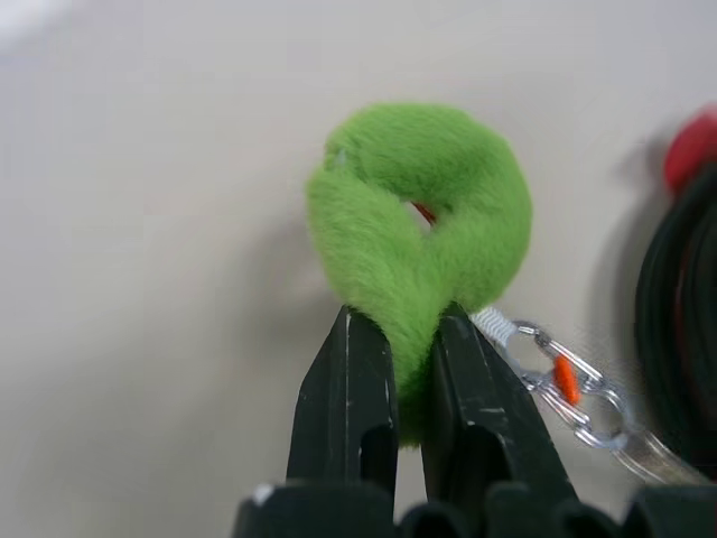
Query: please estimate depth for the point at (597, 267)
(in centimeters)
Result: Somewhere near 13.5 cm.
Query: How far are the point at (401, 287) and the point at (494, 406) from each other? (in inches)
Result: Roughly 1.0 in.
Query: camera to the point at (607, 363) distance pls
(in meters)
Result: I'd say 0.122 m.
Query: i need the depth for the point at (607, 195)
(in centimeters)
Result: That's 14.4 cm.
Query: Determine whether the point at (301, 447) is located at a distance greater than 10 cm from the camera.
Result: no
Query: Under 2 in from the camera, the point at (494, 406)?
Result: no
